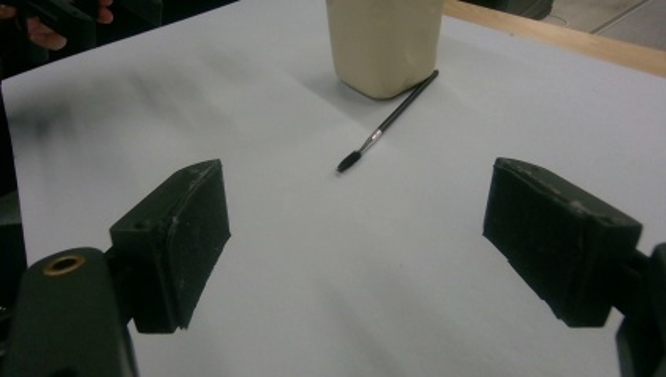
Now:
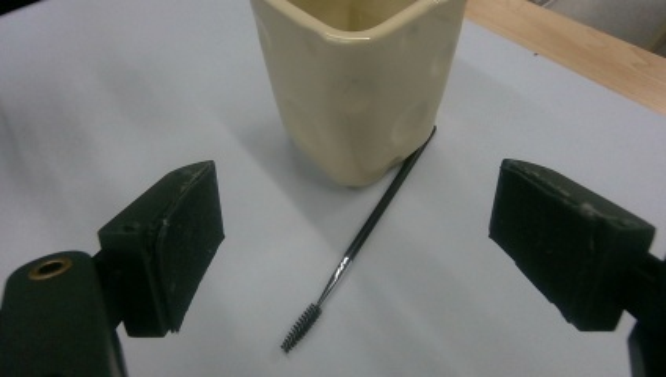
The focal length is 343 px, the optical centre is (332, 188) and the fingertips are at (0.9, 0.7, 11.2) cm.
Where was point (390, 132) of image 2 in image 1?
[404, 50]
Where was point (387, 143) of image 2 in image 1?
[403, 59]
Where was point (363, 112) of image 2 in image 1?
[388, 26]
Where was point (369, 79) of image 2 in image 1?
[391, 0]
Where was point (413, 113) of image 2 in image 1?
[420, 37]
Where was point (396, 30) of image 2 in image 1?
out of view
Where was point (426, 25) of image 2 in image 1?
out of view
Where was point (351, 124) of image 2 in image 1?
[378, 39]
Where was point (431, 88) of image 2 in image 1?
[430, 21]
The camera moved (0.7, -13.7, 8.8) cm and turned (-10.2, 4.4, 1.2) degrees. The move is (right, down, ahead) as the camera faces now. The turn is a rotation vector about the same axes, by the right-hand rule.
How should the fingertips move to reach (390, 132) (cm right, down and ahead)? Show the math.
In image 1: (404, 50)
Lens distortion: small
Without the rotation = (404, 50) rotated by (10.2, -4.4, -1.2) degrees = (378, -26)
Parallax in y = -26 - 132 = -158 px
Pixels from centre = -26 - 188 = -214 px
Depth = (focal length * move down - pixels from centre * move ahead) / parallax = (343 * (-13.7) - (-214) * 8.8) / (-158) = (-4699.1 - (-1883.2)) / (-158) = -2815.9 / (-158) = 17.8 cm
Right of the camera = (x - centre x) * depth / focal length = (390 - 332) * 17.8 / 343 = 3.0 cm
Down from the camera = (y - centre y) * depth / focal length = (132 - 188) * 17.8 / 343 = -2.9 cm
From the fingertips = (right, down, depth) - fingertips = (3.0, -2.9, 17.8) - (0.9, 0.7, 11.2) = (2.1, -3.6, 6.6) cm
Would the fingertips close on that exact spot? no
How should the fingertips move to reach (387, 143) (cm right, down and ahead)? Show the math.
In image 1: (403, 59)
Lens distortion: small
Without the rotation = (403, 59) rotated by (10.2, -4.4, -1.2) degrees = (377, -16)
Parallax in y = -16 - 143 = -159 px
Pixels from centre = -16 - 188 = -204 px
Depth = (focal length * move down - pixels from centre * move ahead) / parallax = (343 * (-13.7) - (-204) * 8.8) / (-159) = (-4699.1 - (-1795.2)) / (-159) = -2903.9 / (-159) = 18.3 cm
Right of the camera = (x - centre x) * depth / focal length = (387 - 332) * 18.3 / 343 = 2.9 cm
Down from the camera = (y - centre y) * depth / focal length = (143 - 188) * 18.3 / 343 = -2.4 cm
From the fingertips = (right, down, depth) - fingertips = (2.9, -2.4, 18.3) - (0.9, 0.7, 11.2) = (2.0, -3.1, 7.1) cm
Would the fingertips close on that exact spot? no
